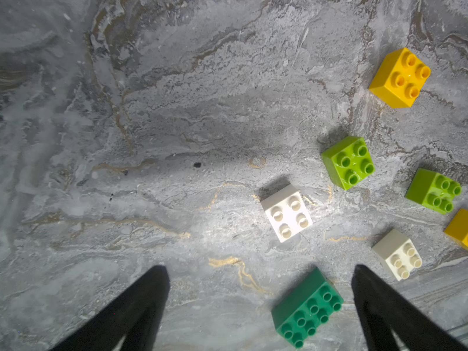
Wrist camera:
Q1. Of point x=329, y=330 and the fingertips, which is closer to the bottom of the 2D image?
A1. Point x=329, y=330

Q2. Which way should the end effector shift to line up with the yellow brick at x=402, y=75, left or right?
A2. Right

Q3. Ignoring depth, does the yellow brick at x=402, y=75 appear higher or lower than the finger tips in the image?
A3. Higher

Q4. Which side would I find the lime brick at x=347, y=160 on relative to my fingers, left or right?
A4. Right

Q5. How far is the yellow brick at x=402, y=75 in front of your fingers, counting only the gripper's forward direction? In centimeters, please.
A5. 10.7 centimetres

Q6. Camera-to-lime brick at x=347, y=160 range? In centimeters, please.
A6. 16.0 centimetres

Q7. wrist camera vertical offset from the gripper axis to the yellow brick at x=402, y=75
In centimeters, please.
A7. Up 8.0 centimetres

